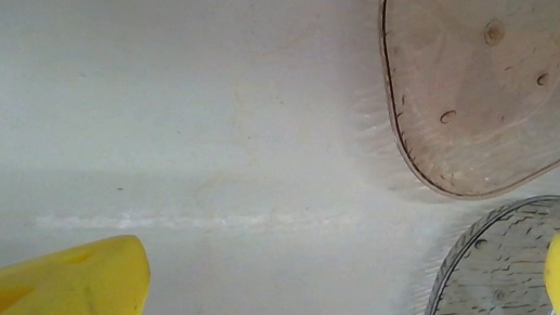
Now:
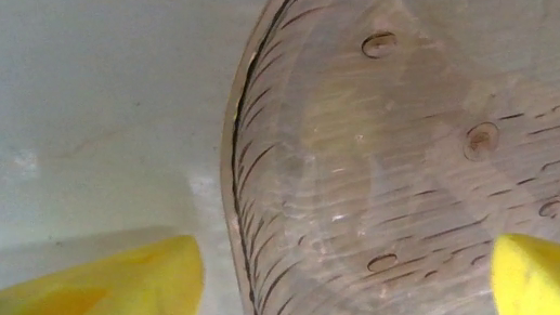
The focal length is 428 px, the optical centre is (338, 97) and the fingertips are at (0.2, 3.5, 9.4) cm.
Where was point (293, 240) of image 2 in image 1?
[399, 98]
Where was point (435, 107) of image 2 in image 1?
[466, 11]
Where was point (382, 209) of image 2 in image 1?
[444, 80]
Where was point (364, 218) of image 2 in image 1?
[435, 86]
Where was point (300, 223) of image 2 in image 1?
[401, 88]
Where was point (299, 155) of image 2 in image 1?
[399, 45]
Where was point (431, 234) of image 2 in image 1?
[474, 97]
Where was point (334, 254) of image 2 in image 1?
[420, 111]
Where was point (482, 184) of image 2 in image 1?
[500, 61]
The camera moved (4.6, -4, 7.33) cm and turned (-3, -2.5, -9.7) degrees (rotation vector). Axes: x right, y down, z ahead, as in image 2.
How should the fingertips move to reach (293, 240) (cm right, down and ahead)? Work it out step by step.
In image 1: (399, 98)
Lens distortion: small
Corrected for the turn = (399, 98) rotated by (3, 2.5, 9.7) degrees = (419, 88)
Disparity in y = 88 - 240 = -152 px
Pixels from centre = 88 - 97 = -9 px
Depth = (focal length * move down - pixels from centre * move ahead) / disparity = (428 * (-4) - (-9) * 7.33) / (-152) = (-1712 - (-65.97)) / (-152) = -1646.03 / (-152) = 10.8 cm
Right of the camera = (x - centre x) * depth / focal length = (293 - 338) * 10.8 / 428 = -1.1 cm
Down from the camera = (y - centre y) * depth / focal length = (240 - 97) * 10.8 / 428 = 3.6 cm
From the fingertips = (right, down, depth) - fingertips = (-1.1, 3.6, 10.8) - (0.2, 3.5, 9.4) = (-1.3, 0.1, 1.4) cm
Between the fingers? maybe
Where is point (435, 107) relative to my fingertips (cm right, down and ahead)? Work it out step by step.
In image 1: (466, 11)
Lens distortion: small
Corrected for the turn = (466, 11) rotated by (3, 2.5, 9.7) degrees = (503, 11)
Disparity in y = 11 - 107 = -96 px
Pixels from centre = 11 - 97 = -86 px
Depth = (focal length * move down - pixels from centre * move ahead) / disparity = (428 * (-4) - (-86) * 7.33) / (-96) = (-1712 - (-630.38)) / (-96) = -1081.62 / (-96) = 11.3 cm
Right of the camera = (x - centre x) * depth / focal length = (435 - 338) * 11.3 / 428 = 2.6 cm
Down from the camera = (y - centre y) * depth / focal length = (107 - 97) * 11.3 / 428 = 0.3 cm
From the fingertips = (right, down, depth) - fingertips = (2.6, 0.3, 11.3) - (0.2, 3.5, 9.4) = (2.4, -3.2, 1.9) cm
Between the fingers? no
